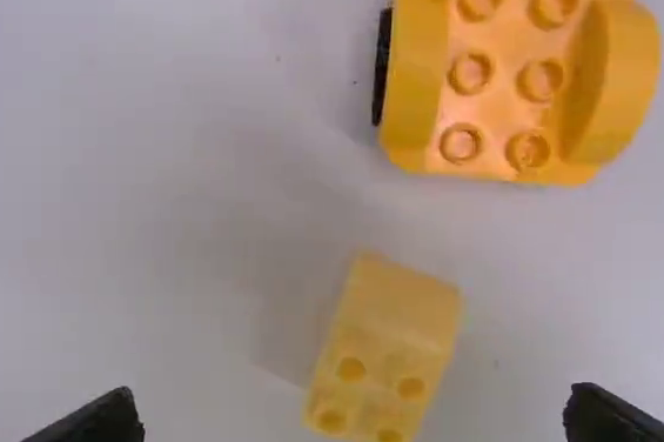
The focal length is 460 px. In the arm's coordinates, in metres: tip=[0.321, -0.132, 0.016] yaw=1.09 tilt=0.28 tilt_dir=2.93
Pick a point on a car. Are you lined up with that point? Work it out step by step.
Car: pixel (512, 88)
Going straight down, the gripper lands at: (360, 362)
Error right in the image: about 0.035 m
Error up in the image: about 0.067 m
Image right, in the arm's axes = (cos(yaw), sin(yaw)) = (cos(1.09), sin(1.09)) = (0.462, 0.887)
Image up, in the arm's axes = (-sin(yaw), cos(yaw)) = (-0.887, 0.462)
Move = error right * image right + error up * image up = 0.035 * (0.462, 0.887) + 0.067 * (-0.887, 0.462) = (-0.043, 0.062) m
New position = tip + move = (0.321, -0.132) + (-0.043, 0.062) = (0.278, -0.070) m
Length of the move = sqrt((-0.043)^2 + 0.062^2) = 0.075 m
Lined up (within 0.02 m)? 0.075 >= 0.02, so no
